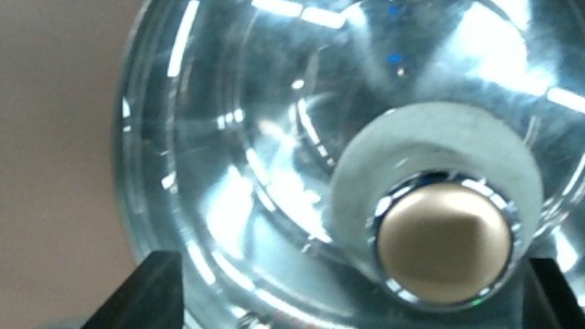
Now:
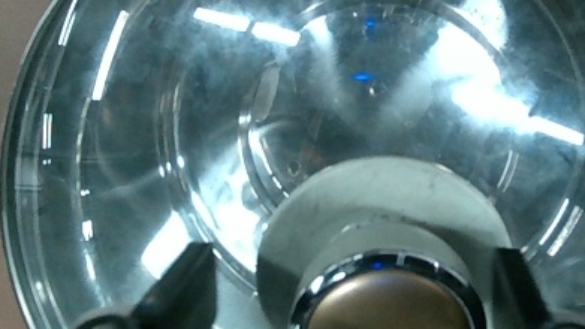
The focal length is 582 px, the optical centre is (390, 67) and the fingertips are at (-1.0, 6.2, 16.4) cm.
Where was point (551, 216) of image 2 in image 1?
[569, 169]
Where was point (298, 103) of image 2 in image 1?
[345, 79]
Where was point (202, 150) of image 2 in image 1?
[259, 119]
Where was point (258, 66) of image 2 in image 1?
[307, 46]
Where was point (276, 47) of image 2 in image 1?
[323, 29]
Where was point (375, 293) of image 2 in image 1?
[432, 203]
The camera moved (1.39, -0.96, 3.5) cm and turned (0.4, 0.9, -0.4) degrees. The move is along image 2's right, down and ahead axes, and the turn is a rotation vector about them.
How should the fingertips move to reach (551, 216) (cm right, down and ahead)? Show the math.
Same point in image 1: (569, 169)
Lens distortion: small
With the camera's turn undone = (569, 169) rotated by (-0.4, -0.9, 0.4) degrees = (559, 174)
Disparity in y = 174 − 216 = -42 px
Pixels from centre = 174 − 67 = 107 px
Depth = (focal length × move down − pixels from centre × move ahead) ÷ disparity = (582 × (-0.96) − 107 × 3.5) ÷ (-42) = (-558.72 − 374.5) ÷ (-42) = -933.22 ÷ (-42) = 22.2 cm
Right of the camera = (x − centre x) × depth ÷ focal length = (551 − 390) × 22.2 ÷ 582 = 6.1 cm
Down from the camera = (y − centre y) × depth ÷ focal length = (216 − 67) × 22.2 ÷ 582 = 5.7 cm
From the fingertips = (right, down, depth) − fingertips = (6.1, 5.7, 22.2) − (-1.0, 6.2, 16.4) = (7.1, -0.5, 5.8) cm
Between the fingers? no
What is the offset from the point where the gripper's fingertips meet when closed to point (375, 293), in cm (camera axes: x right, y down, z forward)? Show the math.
Same point in image 1: (432, 203)
Lens distortion: small
With the camera's turn undone = (432, 203) rotated by (-0.4, -0.9, 0.4) degrees = (422, 207)
Disparity in y = 207 − 293 = -86 px
Pixels from centre = 207 − 67 = 140 px
Depth = (focal length × move down − pixels from centre × move ahead) ÷ disparity = (582 × (-0.96) − 140 × 3.5) ÷ (-86) = (-558.72 − 490) ÷ (-86) = -1048.72 ÷ (-86) = 12.2 cm
Right of the camera = (x − centre x) × depth ÷ focal length = (375 − 390) × 12.2 ÷ 582 = -0.3 cm
Down from the camera = (y − centre y) × depth ÷ focal length = (293 − 67) × 12.2 ÷ 582 = 4.7 cm
From the fingertips = (right, down, depth) − fingertips = (-0.3, 4.7, 12.2) − (-1.0, 6.2, 16.4) = (0.7, -1.5, -4.2) cm
Between the fingers? no
